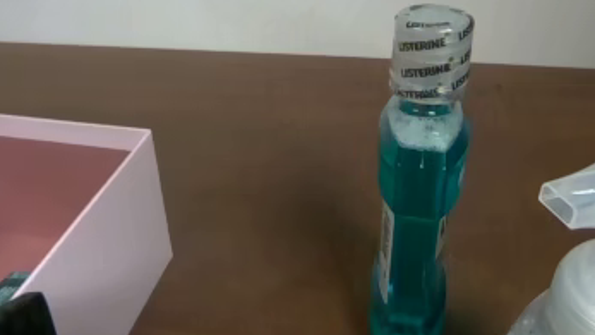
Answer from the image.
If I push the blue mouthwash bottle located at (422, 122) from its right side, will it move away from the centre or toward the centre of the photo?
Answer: toward the centre
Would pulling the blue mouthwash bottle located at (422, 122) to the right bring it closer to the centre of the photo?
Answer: no
